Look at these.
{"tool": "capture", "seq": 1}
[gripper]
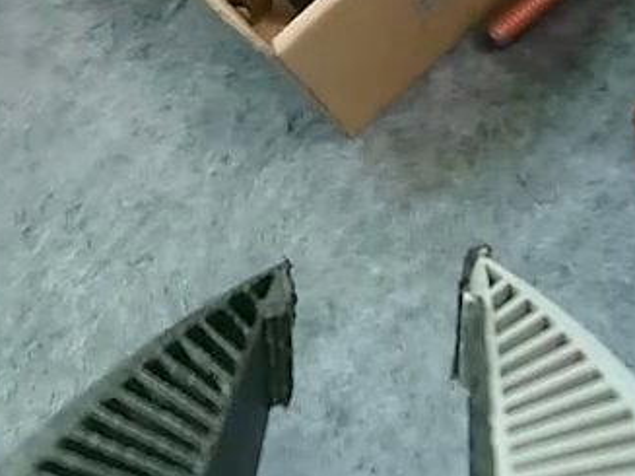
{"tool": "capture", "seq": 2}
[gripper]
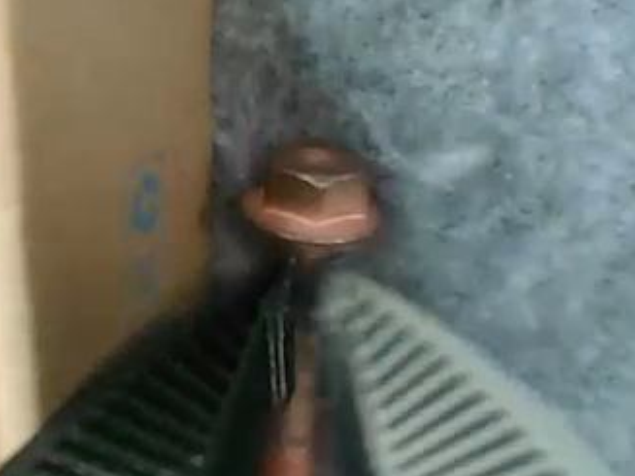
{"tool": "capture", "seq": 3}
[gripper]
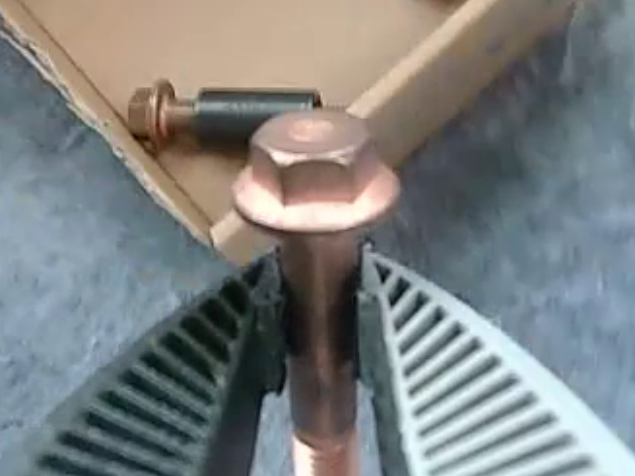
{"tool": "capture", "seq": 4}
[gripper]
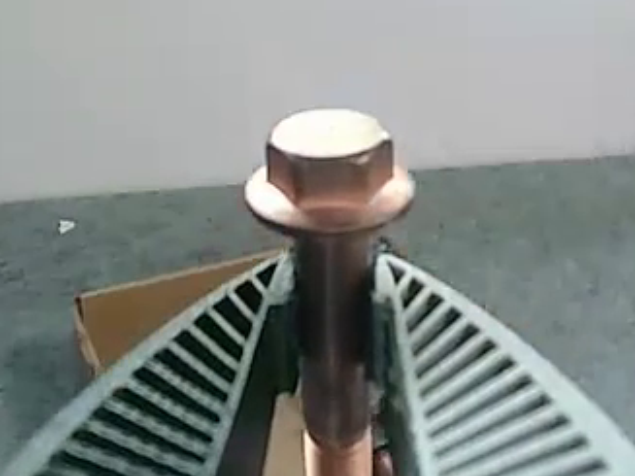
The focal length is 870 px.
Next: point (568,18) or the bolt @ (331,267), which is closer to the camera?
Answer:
The bolt @ (331,267) is nearer the lens.
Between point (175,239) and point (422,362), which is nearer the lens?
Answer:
point (422,362)
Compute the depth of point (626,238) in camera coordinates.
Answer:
I'd say 22.1 inches.
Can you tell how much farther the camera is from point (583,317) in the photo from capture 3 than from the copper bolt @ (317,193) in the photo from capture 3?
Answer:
I'd say 4.8 inches.
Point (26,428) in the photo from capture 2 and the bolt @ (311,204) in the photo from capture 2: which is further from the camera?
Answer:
The bolt @ (311,204) in the photo from capture 2, it's more distant.
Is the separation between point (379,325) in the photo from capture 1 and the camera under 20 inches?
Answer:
yes
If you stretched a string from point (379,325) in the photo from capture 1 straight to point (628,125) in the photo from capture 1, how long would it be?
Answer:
Approximately 3.1 inches.
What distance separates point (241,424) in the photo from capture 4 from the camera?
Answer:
It's about 4.2 inches away.
